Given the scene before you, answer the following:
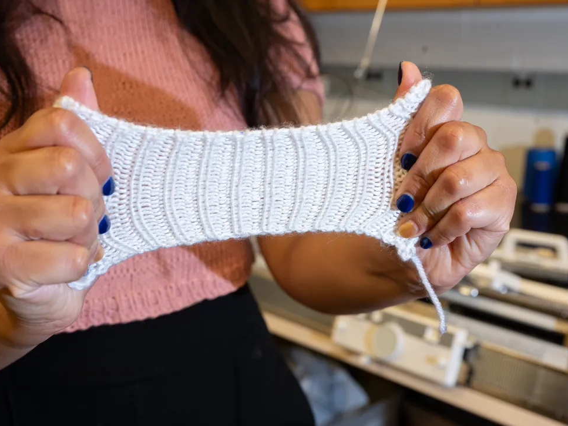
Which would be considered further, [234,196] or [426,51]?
[426,51]

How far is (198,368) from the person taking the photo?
0.53m

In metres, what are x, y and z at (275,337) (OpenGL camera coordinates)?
(-0.02, -0.31, -1.25)

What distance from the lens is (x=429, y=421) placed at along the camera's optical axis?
3.31 feet

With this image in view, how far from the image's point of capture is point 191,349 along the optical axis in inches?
20.6

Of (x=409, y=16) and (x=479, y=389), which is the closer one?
(x=479, y=389)

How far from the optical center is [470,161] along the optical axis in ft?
1.24

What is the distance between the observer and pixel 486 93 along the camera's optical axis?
1.42m

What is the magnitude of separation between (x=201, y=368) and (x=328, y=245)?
0.60 feet

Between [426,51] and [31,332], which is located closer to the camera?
[31,332]

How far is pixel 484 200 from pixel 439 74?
122 centimetres

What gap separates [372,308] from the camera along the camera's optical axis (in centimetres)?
51

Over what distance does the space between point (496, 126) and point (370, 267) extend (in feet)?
3.70

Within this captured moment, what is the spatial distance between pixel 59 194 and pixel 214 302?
0.83 ft

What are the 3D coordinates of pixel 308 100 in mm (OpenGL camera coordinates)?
(28, 128, -580)

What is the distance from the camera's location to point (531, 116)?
4.48 feet

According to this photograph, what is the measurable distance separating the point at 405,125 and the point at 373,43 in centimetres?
126

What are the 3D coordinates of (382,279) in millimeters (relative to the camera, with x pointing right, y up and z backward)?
(92, -63, -475)

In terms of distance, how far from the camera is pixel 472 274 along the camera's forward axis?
2.96 feet

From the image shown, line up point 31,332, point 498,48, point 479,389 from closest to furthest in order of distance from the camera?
1. point 31,332
2. point 479,389
3. point 498,48

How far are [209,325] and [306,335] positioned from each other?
1.92ft

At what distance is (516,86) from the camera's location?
4.46ft

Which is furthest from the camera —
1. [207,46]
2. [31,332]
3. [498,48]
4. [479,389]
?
[498,48]
